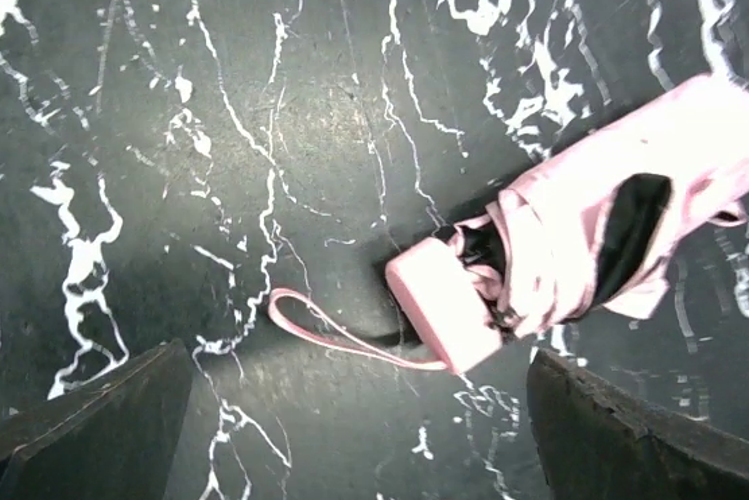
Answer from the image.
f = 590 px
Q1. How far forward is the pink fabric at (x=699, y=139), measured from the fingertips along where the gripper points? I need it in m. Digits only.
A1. 0.114

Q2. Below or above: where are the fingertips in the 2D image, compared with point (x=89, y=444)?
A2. above

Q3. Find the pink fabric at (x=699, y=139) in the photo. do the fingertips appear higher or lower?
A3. lower

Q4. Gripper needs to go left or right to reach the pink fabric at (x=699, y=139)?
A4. right

